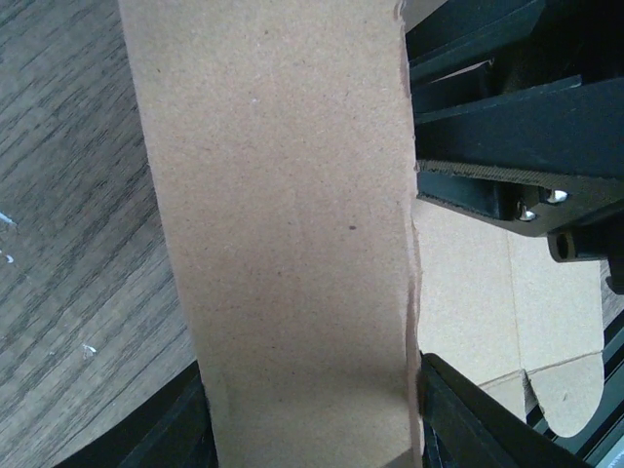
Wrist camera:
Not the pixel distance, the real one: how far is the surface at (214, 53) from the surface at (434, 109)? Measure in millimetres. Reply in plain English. About 73 millimetres apart.
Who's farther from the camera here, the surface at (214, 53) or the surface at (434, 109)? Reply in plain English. The surface at (434, 109) sits farther back.
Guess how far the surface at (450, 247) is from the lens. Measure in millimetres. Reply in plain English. Roughly 188 millimetres.
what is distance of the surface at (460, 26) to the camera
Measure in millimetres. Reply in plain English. 87 millimetres.
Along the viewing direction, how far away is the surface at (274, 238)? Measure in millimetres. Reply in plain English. Around 74 millimetres.
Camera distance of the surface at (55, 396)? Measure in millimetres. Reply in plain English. The surface at (55, 396) sits about 158 millimetres away.
